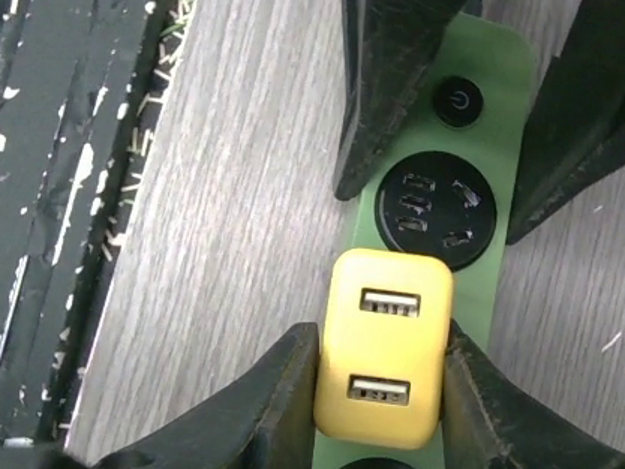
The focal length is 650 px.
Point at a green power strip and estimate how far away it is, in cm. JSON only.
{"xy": [487, 56], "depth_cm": 19.6}
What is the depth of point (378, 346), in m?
0.131
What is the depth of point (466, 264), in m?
0.186
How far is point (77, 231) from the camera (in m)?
0.215
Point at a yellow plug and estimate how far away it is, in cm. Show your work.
Location: (385, 325)
Endpoints: (372, 443), (395, 252)
Span in the image = √((395 - 372)² + (443 - 252)²) = 192 px
Physical span ≈ 3.9 cm
Distance = focal length × physical span / span in the image = 650 × 3.9 / 192 = 13.2 cm
